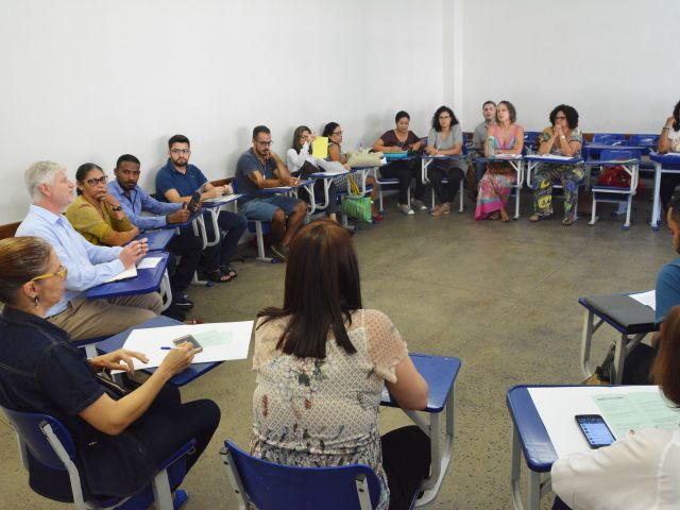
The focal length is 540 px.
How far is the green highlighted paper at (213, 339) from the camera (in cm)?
190.7
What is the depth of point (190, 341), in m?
1.864
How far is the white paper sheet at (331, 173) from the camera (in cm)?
568.0
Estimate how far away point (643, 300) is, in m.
2.246
